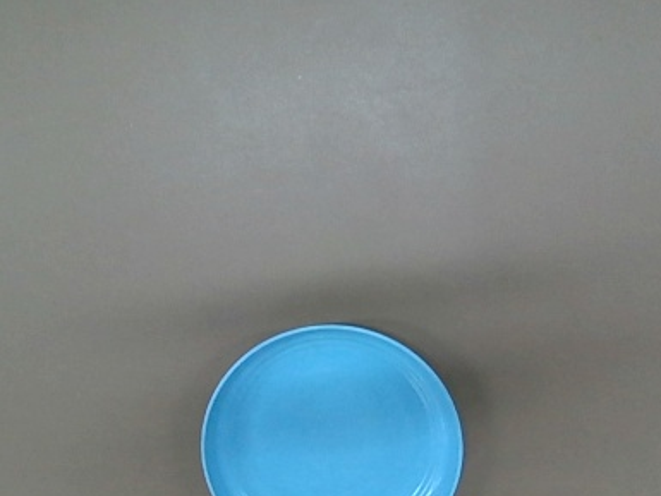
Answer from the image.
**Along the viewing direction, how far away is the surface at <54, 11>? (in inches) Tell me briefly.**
Depth: 19.2 in.

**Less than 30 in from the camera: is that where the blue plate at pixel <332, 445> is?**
Yes

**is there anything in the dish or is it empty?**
it looks empty

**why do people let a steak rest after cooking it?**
resting helps the meat hold on to its juices when you cut it.

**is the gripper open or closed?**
can't tell, the gripper isn't in view

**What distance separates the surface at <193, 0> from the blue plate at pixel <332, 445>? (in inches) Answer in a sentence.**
They're about 13.4 in apart.

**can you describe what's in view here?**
a round, light blue dish with a raised rim sits on a plain grey surface. it's at the bottom of the view and its lower edge is cut off. the rest of the surface looks bare, with a soft shadow around the dish.

